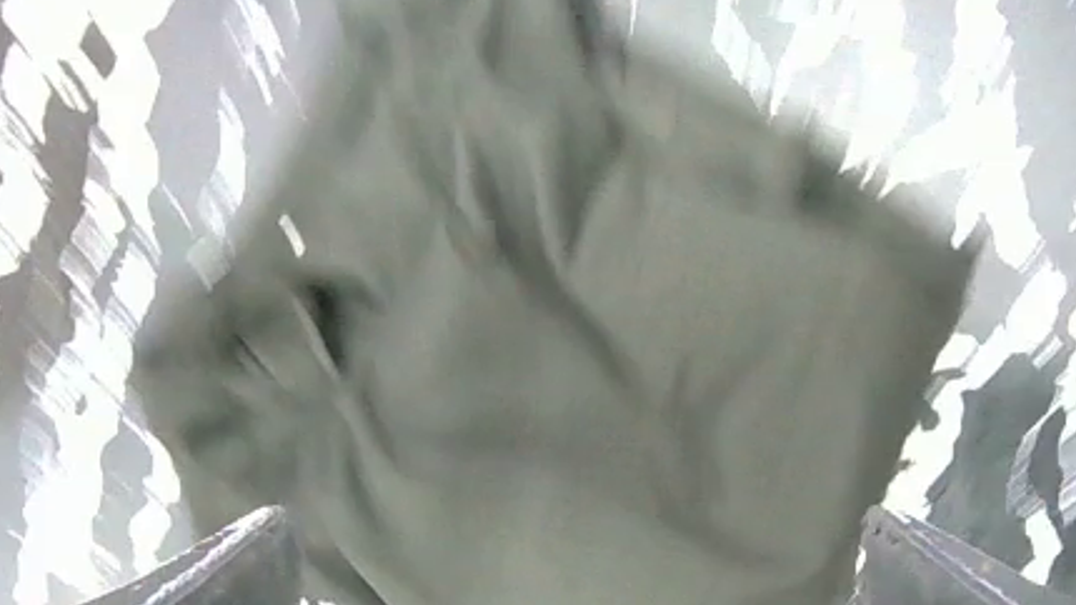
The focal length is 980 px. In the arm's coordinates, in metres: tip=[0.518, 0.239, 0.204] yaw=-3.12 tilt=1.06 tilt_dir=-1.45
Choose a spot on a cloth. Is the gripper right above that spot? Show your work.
Cloth: pixel (566, 343)
Going straight down, the gripper lands at: (685, 559)
Gap right in the image ≈ -0.040 m
Gap up in the image ≈ 0.077 m
Image right, in the arm's axes = (cos(yaw), sin(yaw)) = (cos(-3.12), sin(-3.12)) = (-1.000, -0.022)
Image up, in the arm's axes = (-sin(yaw), cos(yaw)) = (0.022, -1.000)
Move = gap right · image right + gap up · image up = -0.040 · (-1.000, -0.022) + 0.077 · (0.022, -1.000) = (0.042, -0.076) m
New position = tip + move = (0.518, 0.239) + (0.042, -0.076) = (0.560, 0.163) m
Distance to move = √(0.042² + (-0.076)²) = 0.087 m
Lined up (within 0.02 m)? 0.087 ≥ 0.02, so no
